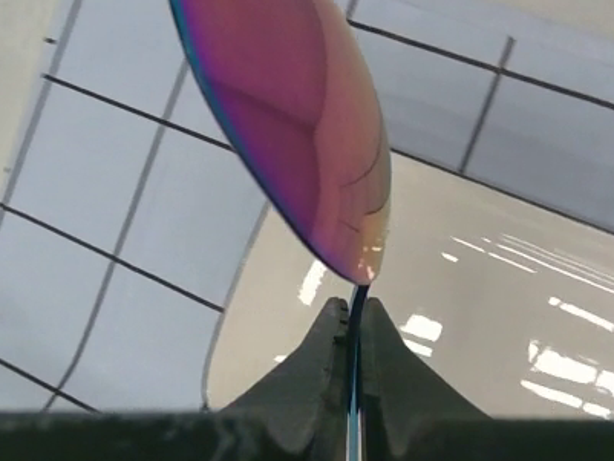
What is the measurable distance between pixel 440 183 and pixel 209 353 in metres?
0.151

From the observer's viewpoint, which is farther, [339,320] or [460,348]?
[460,348]

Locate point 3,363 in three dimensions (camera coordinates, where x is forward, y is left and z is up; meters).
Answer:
(0.359, 0.175, -0.078)

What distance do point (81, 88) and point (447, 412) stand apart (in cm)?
34.0

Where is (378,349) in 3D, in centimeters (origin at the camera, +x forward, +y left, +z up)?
(10.5, -1.3, -2.1)

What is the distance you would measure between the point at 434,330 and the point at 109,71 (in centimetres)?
23.7

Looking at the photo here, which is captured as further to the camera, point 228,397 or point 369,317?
point 228,397

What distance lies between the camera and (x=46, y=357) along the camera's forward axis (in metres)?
0.356

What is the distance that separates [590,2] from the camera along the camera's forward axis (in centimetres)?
27.1

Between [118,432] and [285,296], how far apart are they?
26.5 centimetres

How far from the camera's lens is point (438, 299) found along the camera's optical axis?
279 mm

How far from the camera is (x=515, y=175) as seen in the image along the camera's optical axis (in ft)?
0.913

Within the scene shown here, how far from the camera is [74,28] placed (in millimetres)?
367

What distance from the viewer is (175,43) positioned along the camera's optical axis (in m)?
0.344

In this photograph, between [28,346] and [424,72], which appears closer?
[424,72]

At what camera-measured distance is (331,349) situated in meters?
0.106

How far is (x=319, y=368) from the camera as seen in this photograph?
0.316 feet
